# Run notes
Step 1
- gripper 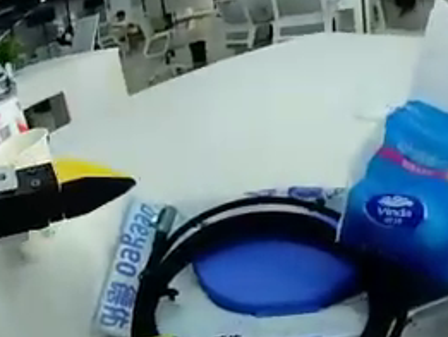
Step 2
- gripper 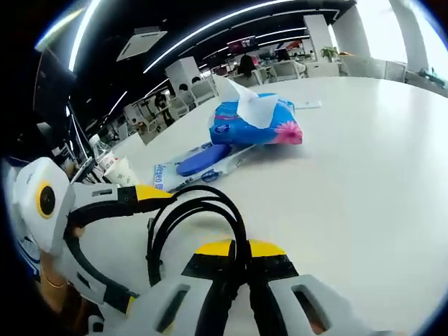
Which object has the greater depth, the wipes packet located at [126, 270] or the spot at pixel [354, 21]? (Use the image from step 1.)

spot at pixel [354, 21]

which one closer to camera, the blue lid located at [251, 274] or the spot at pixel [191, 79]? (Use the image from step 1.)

blue lid located at [251, 274]

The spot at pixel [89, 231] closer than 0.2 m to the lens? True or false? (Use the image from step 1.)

False.

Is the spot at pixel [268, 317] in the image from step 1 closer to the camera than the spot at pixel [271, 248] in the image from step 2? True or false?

False.

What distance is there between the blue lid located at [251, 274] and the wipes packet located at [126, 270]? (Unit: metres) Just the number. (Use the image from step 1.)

0.073

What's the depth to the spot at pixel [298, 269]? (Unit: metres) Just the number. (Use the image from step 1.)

0.176

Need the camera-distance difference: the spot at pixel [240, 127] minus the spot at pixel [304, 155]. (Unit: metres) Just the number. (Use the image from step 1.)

0.092

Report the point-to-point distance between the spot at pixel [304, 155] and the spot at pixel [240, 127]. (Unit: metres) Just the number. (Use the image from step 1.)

0.112

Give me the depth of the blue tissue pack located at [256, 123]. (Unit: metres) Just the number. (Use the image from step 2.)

0.200

